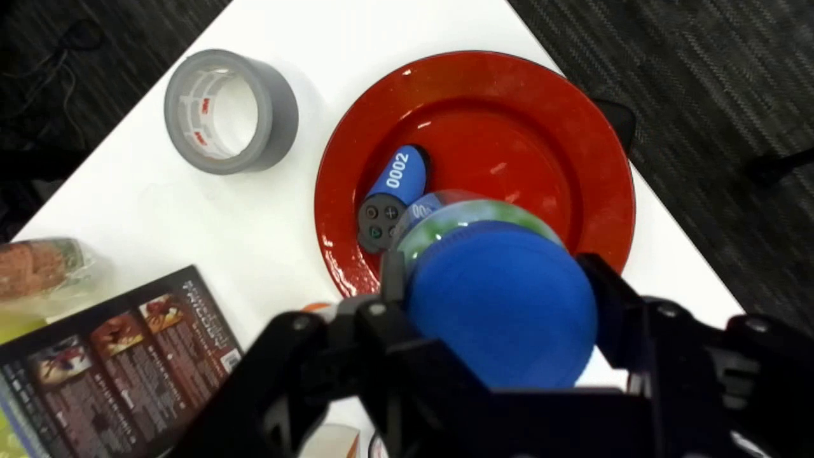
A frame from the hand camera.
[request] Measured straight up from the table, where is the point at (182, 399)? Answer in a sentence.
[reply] Its height is 78 mm.
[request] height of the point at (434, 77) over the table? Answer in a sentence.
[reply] It's 18 mm up.
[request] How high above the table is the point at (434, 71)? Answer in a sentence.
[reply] Its height is 19 mm.
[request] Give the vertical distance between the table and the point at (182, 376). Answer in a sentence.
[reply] It's 68 mm up.
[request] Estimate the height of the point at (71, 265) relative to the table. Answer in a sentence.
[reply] Its height is 30 mm.
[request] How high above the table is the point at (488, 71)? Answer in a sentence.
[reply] It's 18 mm up.
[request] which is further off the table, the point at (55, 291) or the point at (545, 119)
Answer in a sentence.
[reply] The point at (55, 291) is higher.
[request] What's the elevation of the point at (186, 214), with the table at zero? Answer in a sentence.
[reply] It's 0 mm up.
